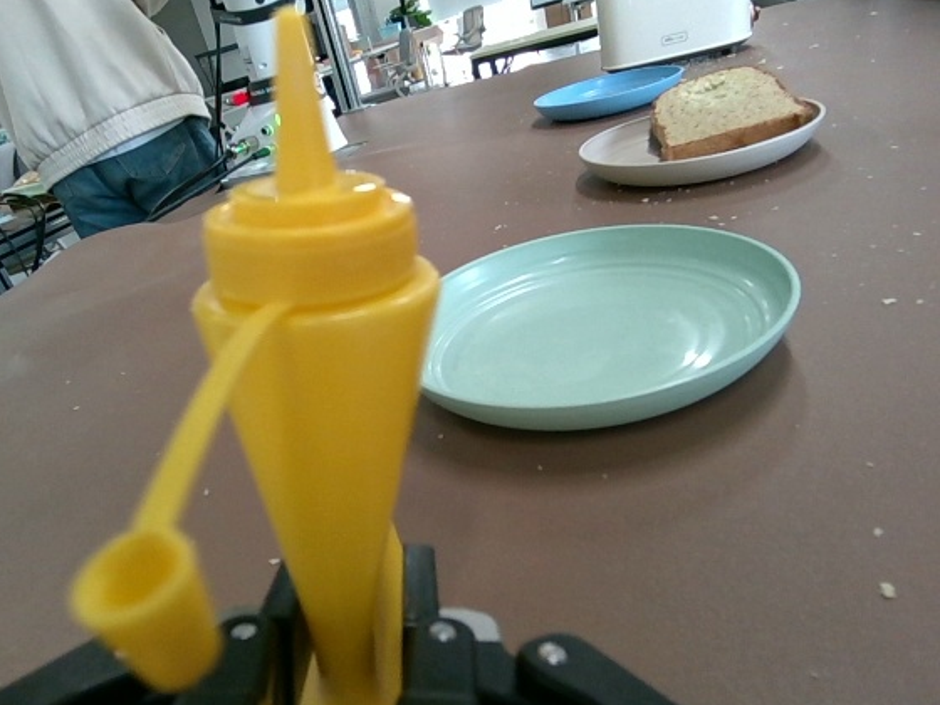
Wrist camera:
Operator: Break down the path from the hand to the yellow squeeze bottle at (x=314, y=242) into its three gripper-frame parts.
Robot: Left by 0.1 inches, up by 3.2 inches, back by 2.9 inches
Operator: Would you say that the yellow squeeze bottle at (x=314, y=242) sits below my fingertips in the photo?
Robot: No
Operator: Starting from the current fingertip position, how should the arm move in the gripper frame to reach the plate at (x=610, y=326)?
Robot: Right by 4.7 inches, up by 1.9 inches, forward by 7.3 inches
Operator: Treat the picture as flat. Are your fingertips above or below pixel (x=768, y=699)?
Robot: Above
